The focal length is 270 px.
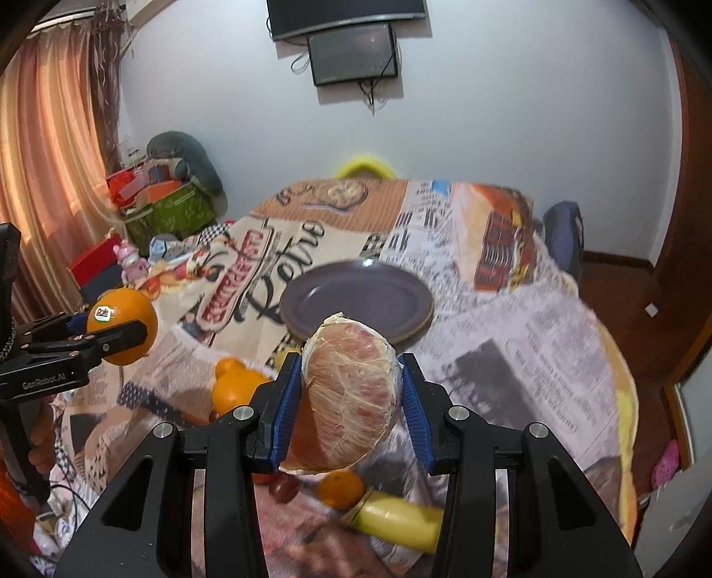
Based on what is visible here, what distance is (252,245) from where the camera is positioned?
521 mm

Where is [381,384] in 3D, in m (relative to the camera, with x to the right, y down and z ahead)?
(0.012, 0.033, 0.098)

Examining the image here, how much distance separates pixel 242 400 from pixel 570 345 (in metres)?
0.365

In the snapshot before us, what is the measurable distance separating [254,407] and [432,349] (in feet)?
0.802

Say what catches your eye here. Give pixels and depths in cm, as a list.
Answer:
- red fruit [285,487]: 17.1 cm
- dark purple plate [356,300]: 36.2 cm
- peeled pink pomelo wedge [347,396]: 10.0 cm
- patterned newspaper-print cloth [534,334]: 27.3 cm
- banana [396,520]: 13.8 cm
- green bin [169,214]: 123.6 cm

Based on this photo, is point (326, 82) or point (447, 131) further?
point (447, 131)

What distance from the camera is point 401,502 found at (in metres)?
0.154

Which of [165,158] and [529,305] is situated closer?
[529,305]

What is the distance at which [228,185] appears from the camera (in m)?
1.484

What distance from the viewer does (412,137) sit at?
1136 millimetres

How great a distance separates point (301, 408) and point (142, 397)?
271mm

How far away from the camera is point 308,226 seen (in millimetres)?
539

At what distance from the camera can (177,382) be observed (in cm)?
27.9

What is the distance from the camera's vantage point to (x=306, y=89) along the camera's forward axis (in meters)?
1.068

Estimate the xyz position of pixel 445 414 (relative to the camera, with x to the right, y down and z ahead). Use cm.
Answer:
(3.0, 3.6, 7.4)

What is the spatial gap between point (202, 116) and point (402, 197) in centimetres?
142.9

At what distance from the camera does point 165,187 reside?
1201 mm

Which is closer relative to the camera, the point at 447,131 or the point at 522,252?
the point at 522,252
